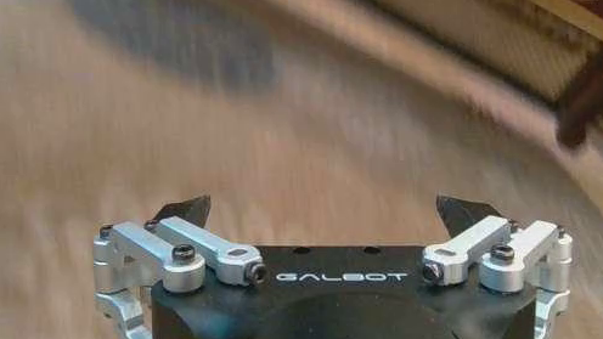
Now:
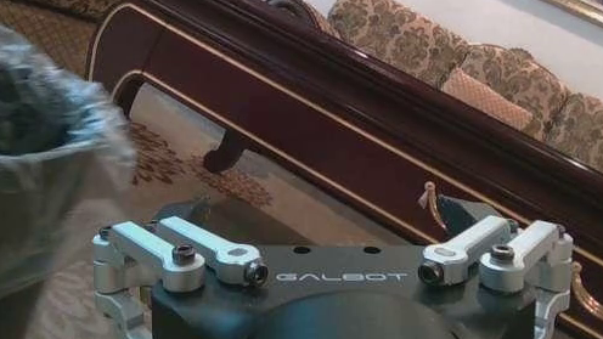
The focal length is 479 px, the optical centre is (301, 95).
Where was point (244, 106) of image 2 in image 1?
out of view
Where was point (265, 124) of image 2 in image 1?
out of view
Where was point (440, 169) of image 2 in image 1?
out of view
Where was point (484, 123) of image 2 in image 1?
out of view
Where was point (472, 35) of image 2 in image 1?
out of view
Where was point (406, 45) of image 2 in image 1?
out of view
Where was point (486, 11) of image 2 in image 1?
out of view
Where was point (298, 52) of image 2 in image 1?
out of view
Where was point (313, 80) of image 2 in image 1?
out of view
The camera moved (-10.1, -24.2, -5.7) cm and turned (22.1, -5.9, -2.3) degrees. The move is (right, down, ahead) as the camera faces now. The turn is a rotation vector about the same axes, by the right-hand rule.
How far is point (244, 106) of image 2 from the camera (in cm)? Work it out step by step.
Same point in image 1: out of view, so can't triangulate
Estimated depth: about 77.7 cm
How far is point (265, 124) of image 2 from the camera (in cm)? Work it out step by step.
Same point in image 1: out of view, so can't triangulate
Estimated depth: about 76.8 cm
